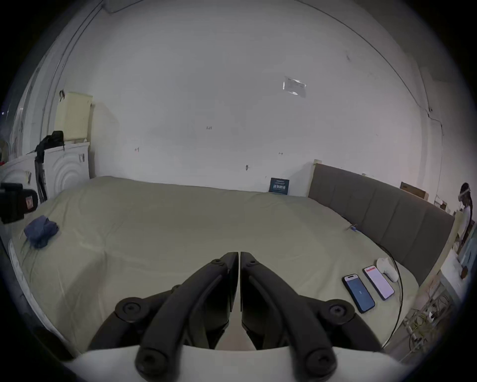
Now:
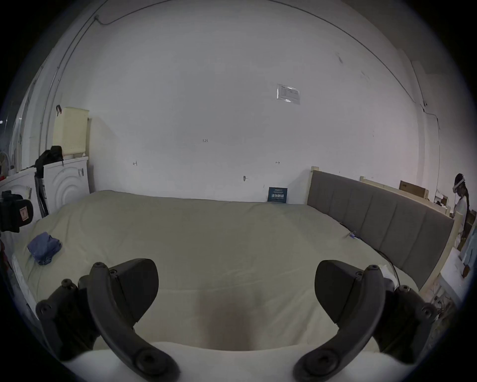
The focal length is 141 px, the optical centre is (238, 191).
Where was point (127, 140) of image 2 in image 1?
[129, 126]
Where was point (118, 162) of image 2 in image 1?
[119, 148]
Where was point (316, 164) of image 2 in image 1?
[319, 158]
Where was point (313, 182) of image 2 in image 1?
[315, 175]
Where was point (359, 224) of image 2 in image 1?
[360, 218]
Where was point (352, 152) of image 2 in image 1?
[355, 149]
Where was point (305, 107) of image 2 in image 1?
[310, 100]
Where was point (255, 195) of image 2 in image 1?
[257, 185]
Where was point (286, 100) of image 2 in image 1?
[292, 92]
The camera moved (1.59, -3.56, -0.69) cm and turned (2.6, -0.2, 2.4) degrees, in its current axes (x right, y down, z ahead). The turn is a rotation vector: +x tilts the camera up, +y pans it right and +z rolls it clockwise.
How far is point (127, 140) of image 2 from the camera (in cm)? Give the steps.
In image 1: (129, 126)
Lens distortion: too large to triangulate
Depth ≈ 94.2 cm
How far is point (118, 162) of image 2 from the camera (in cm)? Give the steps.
In image 1: (119, 148)
Lens distortion: too large to triangulate
Depth ≈ 97.5 cm
